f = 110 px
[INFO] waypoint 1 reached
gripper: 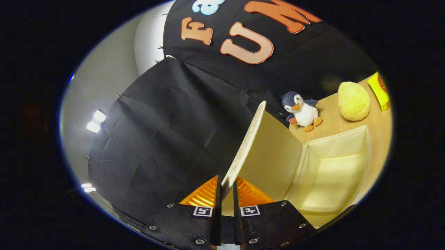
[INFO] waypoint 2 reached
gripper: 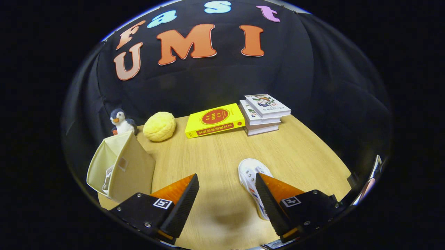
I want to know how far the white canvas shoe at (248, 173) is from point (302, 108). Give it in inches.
34.5 inches
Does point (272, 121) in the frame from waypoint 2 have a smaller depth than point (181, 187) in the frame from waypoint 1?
yes
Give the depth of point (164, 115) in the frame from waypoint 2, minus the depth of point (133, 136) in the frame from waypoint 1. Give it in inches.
-6.7 inches
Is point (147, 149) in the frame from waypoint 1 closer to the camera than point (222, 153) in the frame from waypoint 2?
no
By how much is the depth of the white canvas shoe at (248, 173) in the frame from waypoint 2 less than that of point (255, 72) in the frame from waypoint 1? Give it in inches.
16.9 inches
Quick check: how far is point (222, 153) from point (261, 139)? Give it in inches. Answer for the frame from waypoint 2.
7.0 inches
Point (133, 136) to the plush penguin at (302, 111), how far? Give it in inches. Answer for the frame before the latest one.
42.2 inches
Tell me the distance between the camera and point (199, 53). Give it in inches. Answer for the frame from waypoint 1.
28.1 inches
